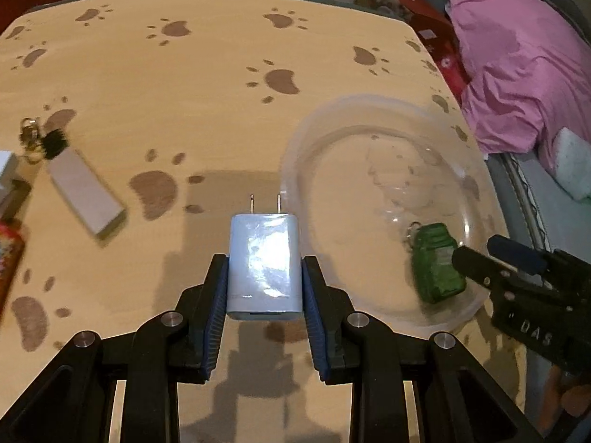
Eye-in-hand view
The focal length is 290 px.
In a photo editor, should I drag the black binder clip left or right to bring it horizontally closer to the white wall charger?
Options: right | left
right
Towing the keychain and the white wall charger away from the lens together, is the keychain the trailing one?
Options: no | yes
no
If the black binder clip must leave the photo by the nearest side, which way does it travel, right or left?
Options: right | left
left
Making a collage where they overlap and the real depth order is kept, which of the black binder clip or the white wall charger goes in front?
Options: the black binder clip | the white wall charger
the white wall charger
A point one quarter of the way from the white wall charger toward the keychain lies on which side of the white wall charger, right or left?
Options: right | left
right
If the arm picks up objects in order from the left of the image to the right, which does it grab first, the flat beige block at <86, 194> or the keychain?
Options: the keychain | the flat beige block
the flat beige block
